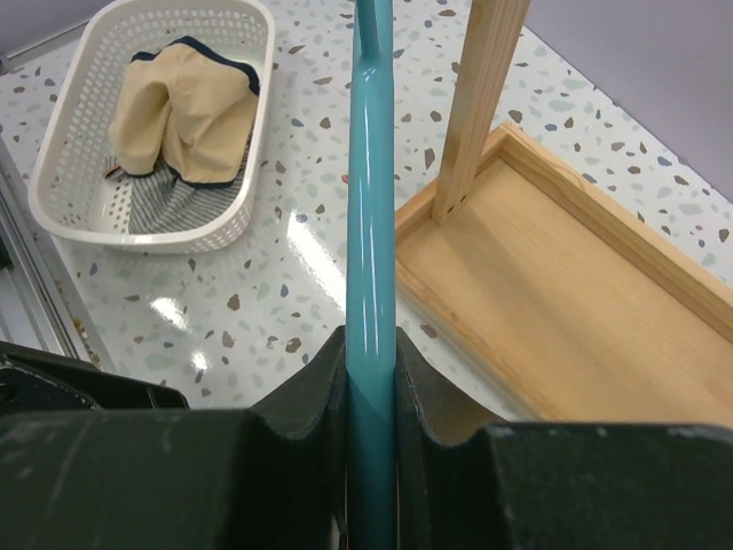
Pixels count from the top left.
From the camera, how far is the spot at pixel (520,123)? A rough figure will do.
about 60 centimetres
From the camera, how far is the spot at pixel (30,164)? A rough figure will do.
about 59 centimetres
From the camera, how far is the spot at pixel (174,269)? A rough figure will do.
about 53 centimetres
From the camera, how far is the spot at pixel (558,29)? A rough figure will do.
about 62 centimetres
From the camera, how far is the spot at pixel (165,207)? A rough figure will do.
about 52 centimetres
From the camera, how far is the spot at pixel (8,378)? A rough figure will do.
about 16 centimetres
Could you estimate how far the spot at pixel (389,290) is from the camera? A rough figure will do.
about 11 centimetres
